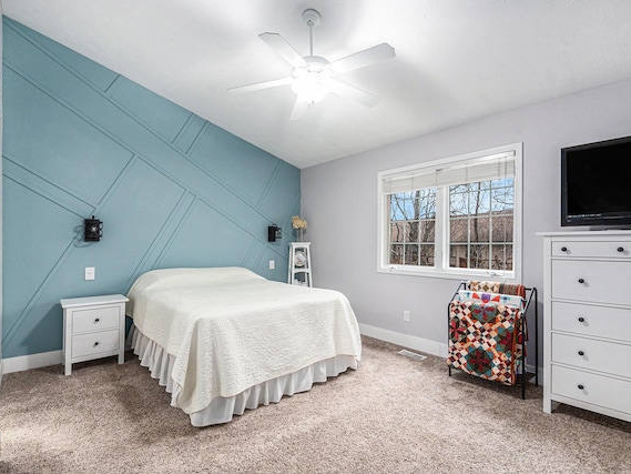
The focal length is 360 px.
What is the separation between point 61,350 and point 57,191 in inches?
57.9

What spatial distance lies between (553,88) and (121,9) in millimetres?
3348

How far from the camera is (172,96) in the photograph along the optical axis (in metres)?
3.86

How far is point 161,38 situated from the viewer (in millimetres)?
2972

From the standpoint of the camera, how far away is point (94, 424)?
2.19 m

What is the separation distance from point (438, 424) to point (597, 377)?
99 centimetres

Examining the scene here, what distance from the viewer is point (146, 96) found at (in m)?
3.81

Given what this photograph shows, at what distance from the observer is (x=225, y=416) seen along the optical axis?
88.9 inches

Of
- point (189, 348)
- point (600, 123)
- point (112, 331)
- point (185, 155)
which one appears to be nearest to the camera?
point (189, 348)

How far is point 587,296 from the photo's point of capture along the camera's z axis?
2254 millimetres

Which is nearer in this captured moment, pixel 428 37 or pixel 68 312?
pixel 428 37

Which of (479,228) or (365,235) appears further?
(365,235)

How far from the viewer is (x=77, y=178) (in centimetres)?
337

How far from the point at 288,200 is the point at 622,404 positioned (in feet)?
13.1

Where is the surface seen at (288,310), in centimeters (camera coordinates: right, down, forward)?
(-20, 56, 272)

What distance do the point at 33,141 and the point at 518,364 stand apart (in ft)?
14.7

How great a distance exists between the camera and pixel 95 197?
3.48m

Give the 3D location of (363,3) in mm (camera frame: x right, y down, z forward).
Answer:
(294, -1444, 2225)

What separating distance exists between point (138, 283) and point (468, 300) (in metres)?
3.12

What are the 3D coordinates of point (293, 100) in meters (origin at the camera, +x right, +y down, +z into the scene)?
(-0.22, -1.36, 3.56)

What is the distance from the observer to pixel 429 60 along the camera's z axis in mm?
2634

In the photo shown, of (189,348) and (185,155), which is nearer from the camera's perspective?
(189,348)

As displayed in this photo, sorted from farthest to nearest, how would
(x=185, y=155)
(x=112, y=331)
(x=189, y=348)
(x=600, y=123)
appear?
(x=185, y=155) > (x=112, y=331) > (x=600, y=123) > (x=189, y=348)
